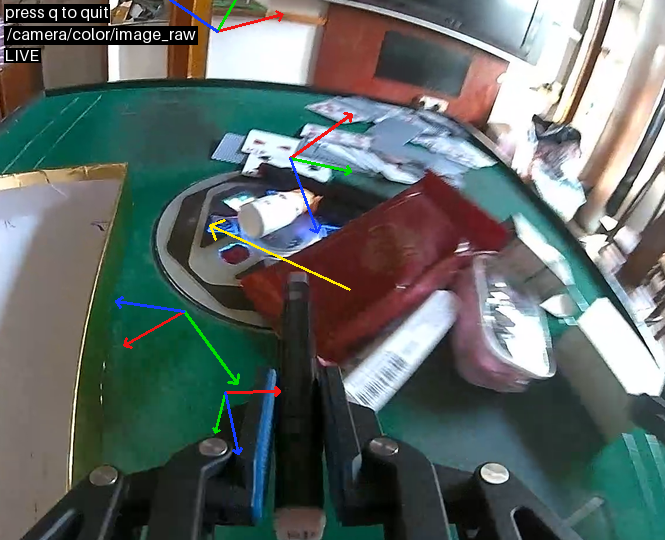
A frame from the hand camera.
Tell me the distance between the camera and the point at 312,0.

around 122.4 cm

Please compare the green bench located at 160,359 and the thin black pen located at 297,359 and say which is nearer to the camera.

the thin black pen

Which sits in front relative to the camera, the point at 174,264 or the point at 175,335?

the point at 175,335

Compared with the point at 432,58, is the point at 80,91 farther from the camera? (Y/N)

N

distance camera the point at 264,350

around 19.8 cm

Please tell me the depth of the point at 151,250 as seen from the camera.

around 23.2 cm

